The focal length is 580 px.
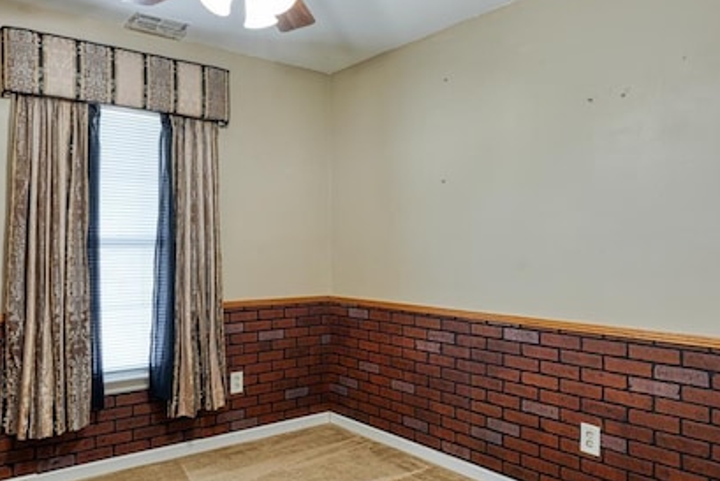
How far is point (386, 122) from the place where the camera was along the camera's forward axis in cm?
373

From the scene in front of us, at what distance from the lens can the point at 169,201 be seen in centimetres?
326

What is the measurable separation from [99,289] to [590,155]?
2547mm

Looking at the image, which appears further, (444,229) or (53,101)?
(444,229)

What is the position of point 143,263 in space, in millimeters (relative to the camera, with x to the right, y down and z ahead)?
(-1245, 131, 3237)

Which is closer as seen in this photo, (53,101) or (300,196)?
(53,101)

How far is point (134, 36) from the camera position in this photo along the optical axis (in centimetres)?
320

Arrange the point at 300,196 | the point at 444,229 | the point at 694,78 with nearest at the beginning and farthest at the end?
the point at 694,78
the point at 444,229
the point at 300,196

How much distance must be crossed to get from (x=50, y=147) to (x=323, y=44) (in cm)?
167

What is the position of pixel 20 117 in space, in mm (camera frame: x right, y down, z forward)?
(-1671, -605, 2736)

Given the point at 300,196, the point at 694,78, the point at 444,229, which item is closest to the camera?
the point at 694,78

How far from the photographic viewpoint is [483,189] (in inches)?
125

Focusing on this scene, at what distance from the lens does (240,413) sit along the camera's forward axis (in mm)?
3613

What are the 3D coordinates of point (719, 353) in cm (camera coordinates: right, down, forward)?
(135, 43, 232)

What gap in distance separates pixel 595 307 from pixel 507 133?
97 centimetres

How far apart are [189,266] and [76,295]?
25.1 inches

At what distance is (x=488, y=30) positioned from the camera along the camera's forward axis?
315cm

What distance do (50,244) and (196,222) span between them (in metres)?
0.81

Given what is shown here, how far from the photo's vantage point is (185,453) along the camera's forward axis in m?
3.34

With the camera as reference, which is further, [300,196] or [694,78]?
[300,196]

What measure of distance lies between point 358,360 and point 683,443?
1.94m

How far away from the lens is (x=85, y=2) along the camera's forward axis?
285 centimetres

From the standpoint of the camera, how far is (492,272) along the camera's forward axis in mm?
3114
